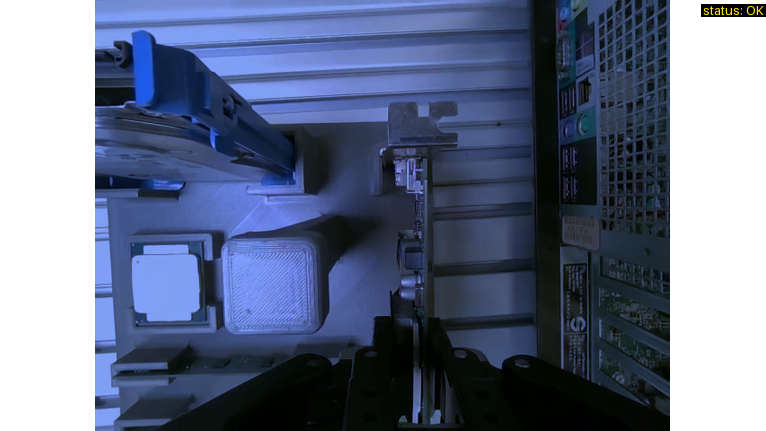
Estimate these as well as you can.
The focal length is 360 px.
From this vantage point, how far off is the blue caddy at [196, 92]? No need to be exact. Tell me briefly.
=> About 3 in.
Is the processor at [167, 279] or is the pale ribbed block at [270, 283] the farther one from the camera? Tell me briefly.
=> I think the processor.
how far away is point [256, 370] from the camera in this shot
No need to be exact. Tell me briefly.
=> Its depth is about 9 in.
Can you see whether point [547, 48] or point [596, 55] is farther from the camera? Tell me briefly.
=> Farther: point [547, 48]
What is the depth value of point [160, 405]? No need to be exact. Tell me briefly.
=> 9 in.
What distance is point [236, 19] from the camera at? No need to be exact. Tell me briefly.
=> 9 in or so.
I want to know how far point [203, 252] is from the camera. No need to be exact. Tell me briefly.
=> Looks like 9 in.
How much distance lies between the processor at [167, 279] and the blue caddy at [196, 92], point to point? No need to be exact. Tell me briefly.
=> ~7 in
